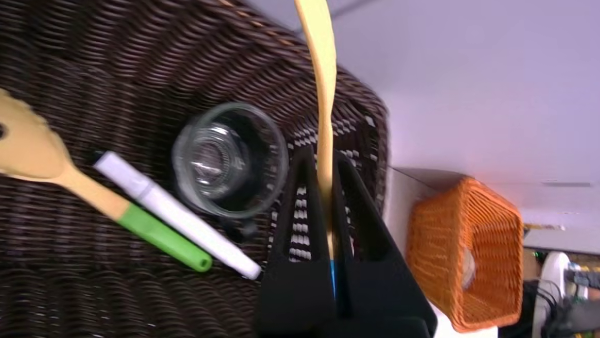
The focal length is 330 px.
Q: Report the depth value at the surface at (35, 331). (in inches)
A: Depth: 5.8 in.
Q: Estimate the depth separation of the surface at (444, 212) relative to the surface at (561, 156). (in inches)
A: My estimate is 3.9 in.
Q: distance from camera to the surface at (383, 86) in inches?
A: Depth: 10.1 in.
Q: Depth of the surface at (109, 322) from the viewer in inches?
A: That's 6.6 in.
Q: What distance is the surface at (458, 249) from the camera at in inches?
A: About 16.1 in from the camera.
Q: Looking at this photo, what's the depth of the surface at (30, 151) in inches?
A: The surface at (30, 151) sits about 7.0 in away.
